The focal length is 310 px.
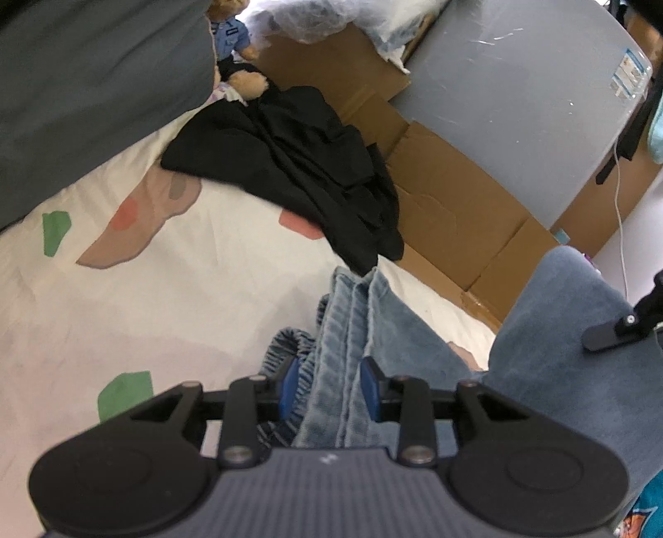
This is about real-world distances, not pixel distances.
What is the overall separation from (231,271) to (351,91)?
422mm

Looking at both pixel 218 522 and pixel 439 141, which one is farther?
pixel 439 141

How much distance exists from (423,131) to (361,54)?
0.611ft

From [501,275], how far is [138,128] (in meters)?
0.657

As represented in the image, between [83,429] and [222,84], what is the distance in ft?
1.662

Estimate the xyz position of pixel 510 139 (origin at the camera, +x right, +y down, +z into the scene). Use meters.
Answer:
(0.346, -0.293, 0.475)

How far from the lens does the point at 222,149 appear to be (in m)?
0.325

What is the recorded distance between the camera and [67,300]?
18.4 cm

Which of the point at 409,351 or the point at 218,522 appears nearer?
the point at 218,522

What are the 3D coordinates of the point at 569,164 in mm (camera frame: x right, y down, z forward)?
(487, -260, 456)

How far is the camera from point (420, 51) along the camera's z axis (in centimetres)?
45.3

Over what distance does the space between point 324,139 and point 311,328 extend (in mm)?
311

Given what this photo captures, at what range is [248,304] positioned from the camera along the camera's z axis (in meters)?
0.277

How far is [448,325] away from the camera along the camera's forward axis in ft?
1.446

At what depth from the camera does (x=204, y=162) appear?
30.3 cm

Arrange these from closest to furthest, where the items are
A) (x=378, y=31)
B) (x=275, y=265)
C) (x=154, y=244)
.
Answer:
(x=154, y=244), (x=275, y=265), (x=378, y=31)

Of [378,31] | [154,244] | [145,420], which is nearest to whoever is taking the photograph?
[145,420]

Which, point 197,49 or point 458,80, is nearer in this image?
point 197,49

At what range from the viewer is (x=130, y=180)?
26.0 centimetres

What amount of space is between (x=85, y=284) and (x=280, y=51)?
1.766ft

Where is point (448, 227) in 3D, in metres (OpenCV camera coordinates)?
(0.229, -0.125, 0.575)

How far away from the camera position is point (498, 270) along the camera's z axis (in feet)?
1.866

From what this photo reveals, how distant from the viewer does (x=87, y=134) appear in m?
0.203
